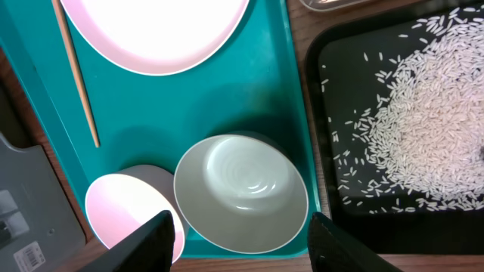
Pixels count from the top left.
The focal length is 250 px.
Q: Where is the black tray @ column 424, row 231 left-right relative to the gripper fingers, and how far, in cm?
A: Right 17.1 centimeters
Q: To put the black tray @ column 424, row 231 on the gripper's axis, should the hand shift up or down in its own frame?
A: Down
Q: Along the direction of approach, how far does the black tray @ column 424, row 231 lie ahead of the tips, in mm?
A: ~98 millimeters
